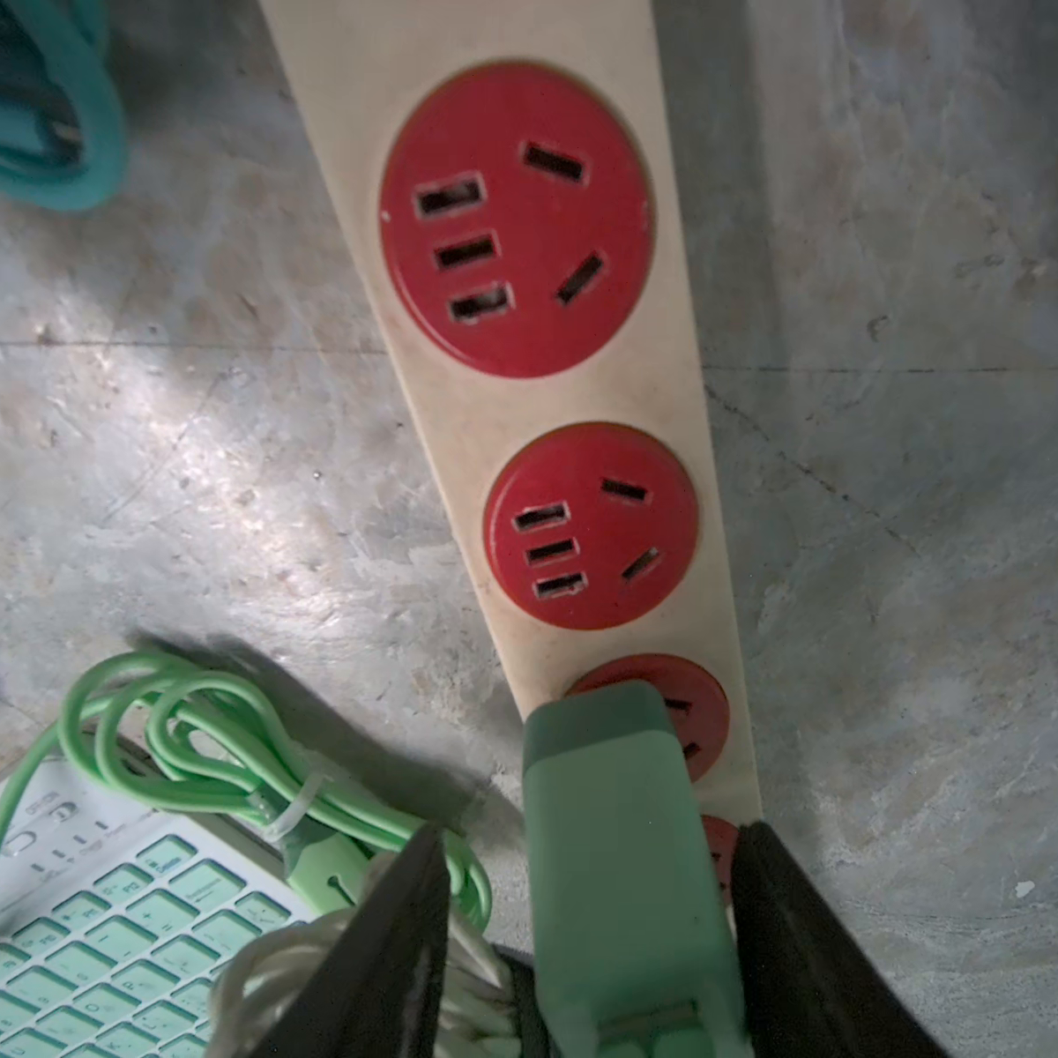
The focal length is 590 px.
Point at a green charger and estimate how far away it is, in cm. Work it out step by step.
Pixel: (622, 871)
Edges: (530, 889), (713, 867)
Apparent size = √((713 − 530)² + (889 − 867)²) = 184 px
Real size ≈ 2.5 cm
Depth = focal length × real size / apparent size = 590 × 2.5 / 184 = 8.0 cm
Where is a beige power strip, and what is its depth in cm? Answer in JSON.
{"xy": [566, 398], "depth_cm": 8.8}
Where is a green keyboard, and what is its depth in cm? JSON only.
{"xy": [100, 951], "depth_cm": 17.5}
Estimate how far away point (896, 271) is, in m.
0.118
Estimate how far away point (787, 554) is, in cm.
14.5
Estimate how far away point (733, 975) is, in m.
0.076
